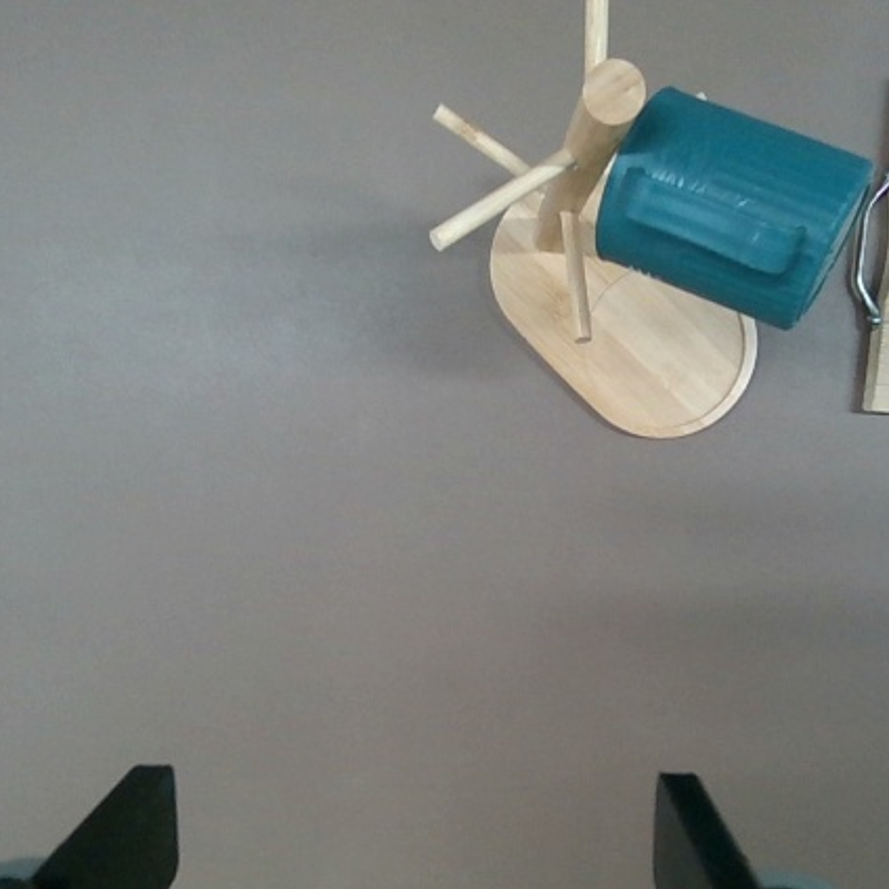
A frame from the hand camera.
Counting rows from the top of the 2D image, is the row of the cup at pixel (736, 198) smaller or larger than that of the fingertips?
smaller
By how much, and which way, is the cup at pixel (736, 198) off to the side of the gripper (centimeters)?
right 11.8
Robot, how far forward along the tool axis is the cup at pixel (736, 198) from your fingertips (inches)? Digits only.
6.9
